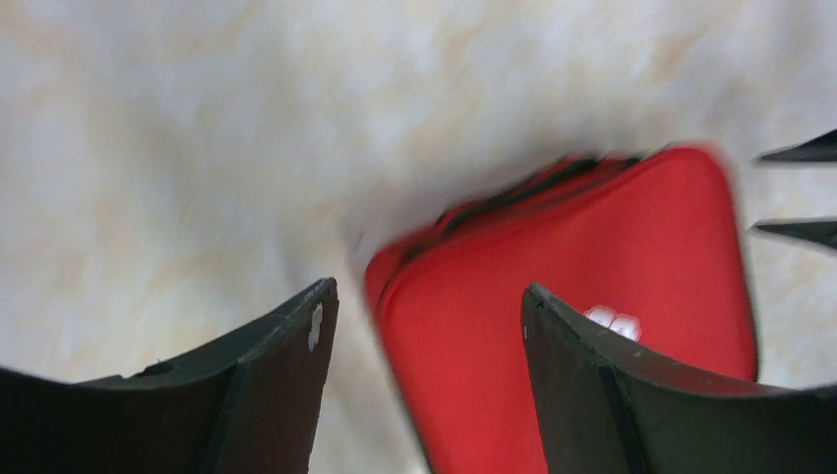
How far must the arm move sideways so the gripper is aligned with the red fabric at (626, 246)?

12.7cm right

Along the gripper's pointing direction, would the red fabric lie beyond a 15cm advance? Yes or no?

No

